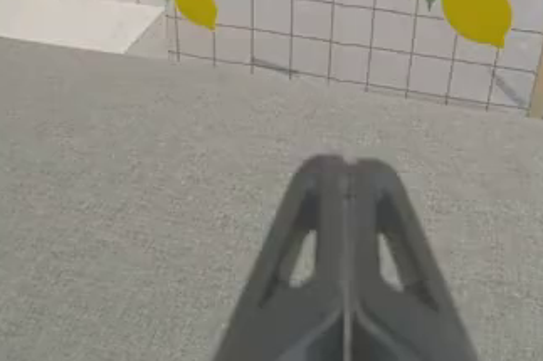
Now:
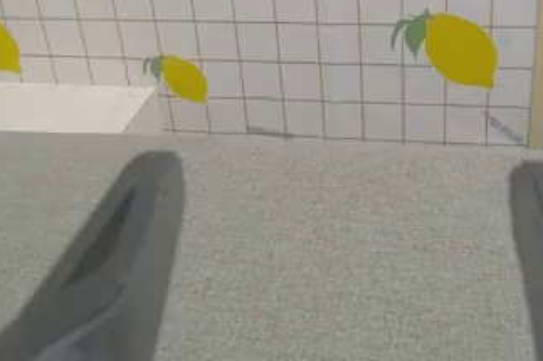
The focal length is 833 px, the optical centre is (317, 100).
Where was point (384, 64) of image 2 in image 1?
[397, 12]
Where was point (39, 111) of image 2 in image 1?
[45, 19]
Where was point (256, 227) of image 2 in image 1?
[274, 169]
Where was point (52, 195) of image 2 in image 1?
[71, 113]
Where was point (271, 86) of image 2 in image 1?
[280, 20]
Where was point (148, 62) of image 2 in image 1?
out of view
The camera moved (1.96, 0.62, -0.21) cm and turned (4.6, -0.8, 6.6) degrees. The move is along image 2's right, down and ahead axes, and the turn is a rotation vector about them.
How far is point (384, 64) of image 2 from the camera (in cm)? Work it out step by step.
Match in image 1: (397, 12)
Lens distortion: small
Corrected for the turn = (397, 12) rotated by (-4.6, 0.8, -6.6) degrees = (401, 70)
Parallax in x = 401 - 384 = 17 px
Pixels from centre = 401 - 317 = 84 px
Depth = (focal length * move right - pixels from centre * move ahead) / parallax = (833 * 1.96 - 84 * (-0.21)) / 17 = (1632.68 - (-17.64)) / 17 = 1650.32 / 17 = 97.1 cm
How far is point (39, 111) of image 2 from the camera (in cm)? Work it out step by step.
Match in image 1: (45, 19)
Lens distortion: small
Corrected for the turn = (45, 19) rotated by (-4.6, 0.8, -6.6) degrees = (55, 117)
Parallax in x = 55 - 39 = 16 px
Pixels from centre = 55 - 317 = -262 px
Depth = (focal length * move right - pixels from centre * move ahead) / parallax = (833 * 1.96 - (-262) * (-0.21)) / 16 = (1632.68 - 55.02) / 16 = 1577.66 / 16 = 98.6 cm
